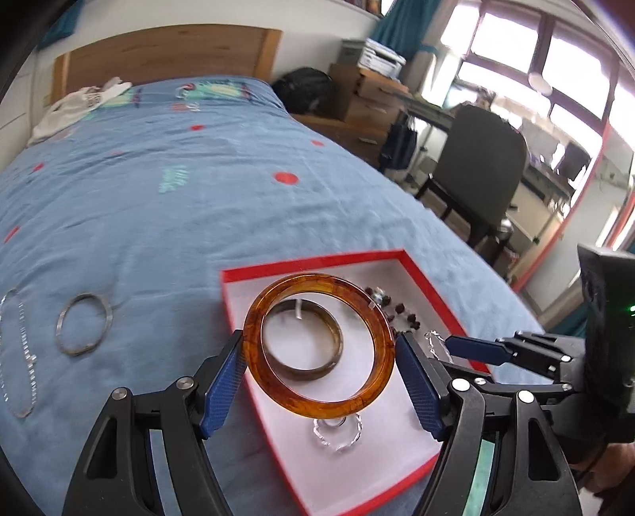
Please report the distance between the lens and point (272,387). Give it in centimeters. 9.5 centimeters
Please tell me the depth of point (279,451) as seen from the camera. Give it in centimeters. 13.5 centimeters
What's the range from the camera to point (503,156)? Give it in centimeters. 67.4 centimeters
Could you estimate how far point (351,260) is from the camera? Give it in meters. 0.247 meters
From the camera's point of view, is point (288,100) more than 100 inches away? No
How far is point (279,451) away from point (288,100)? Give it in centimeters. 159.7 centimeters
